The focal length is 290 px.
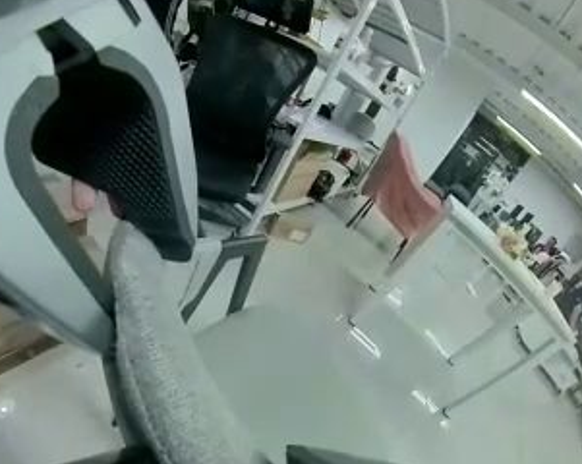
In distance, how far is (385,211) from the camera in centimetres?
260.4

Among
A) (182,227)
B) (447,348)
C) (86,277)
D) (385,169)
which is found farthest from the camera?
(385,169)

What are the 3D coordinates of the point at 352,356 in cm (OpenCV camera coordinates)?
(33.8, 62.0, 142.1)

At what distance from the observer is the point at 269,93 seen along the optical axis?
135.6 centimetres

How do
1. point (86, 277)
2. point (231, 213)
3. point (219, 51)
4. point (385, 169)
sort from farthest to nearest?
point (385, 169) → point (231, 213) → point (219, 51) → point (86, 277)

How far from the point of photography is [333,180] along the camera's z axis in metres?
2.35

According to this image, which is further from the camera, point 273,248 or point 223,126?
point 273,248

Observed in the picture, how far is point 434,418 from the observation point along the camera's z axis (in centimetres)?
136.8

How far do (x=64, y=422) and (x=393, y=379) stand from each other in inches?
60.17

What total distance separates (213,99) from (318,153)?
0.73 metres

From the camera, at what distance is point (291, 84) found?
134.6cm

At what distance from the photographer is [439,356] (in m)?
1.90

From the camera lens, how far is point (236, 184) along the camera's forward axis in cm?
118.2

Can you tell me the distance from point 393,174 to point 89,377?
98.29 inches

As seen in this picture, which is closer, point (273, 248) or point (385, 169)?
point (273, 248)

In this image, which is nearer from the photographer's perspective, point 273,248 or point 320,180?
point 273,248

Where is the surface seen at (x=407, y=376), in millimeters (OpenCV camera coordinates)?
(694, 778, 1526)

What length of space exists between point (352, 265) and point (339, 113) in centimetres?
193.0

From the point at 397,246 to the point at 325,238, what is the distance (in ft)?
3.77

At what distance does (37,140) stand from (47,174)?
1335mm

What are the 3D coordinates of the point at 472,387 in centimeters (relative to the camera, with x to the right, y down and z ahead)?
(138.1, 103.4, 184.3)

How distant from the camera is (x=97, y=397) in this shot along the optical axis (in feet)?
2.10

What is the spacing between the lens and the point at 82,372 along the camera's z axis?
26.42 inches
